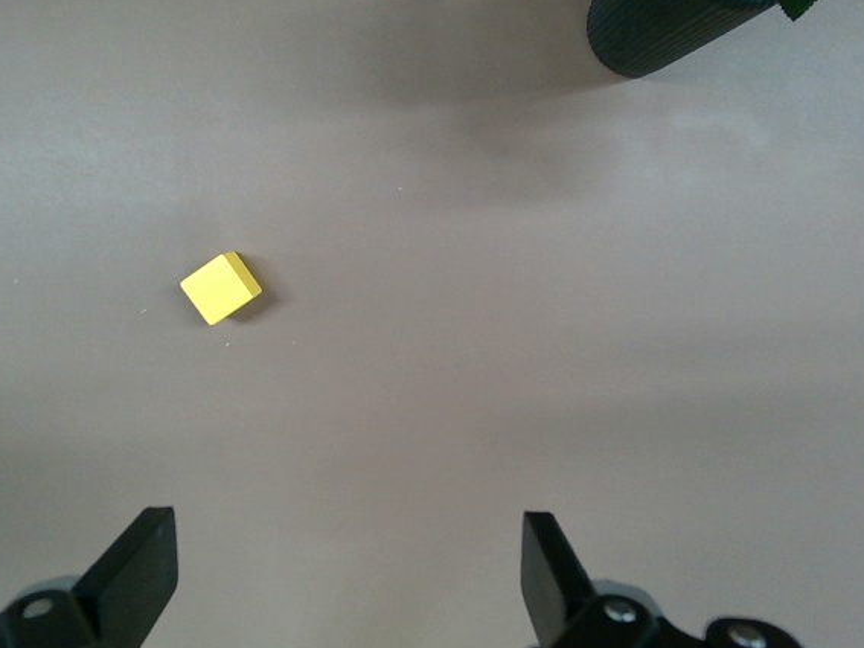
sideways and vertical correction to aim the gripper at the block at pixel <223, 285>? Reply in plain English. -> The move is 142 millimeters to the left and 40 millimeters up.
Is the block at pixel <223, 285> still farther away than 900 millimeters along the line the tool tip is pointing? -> nope
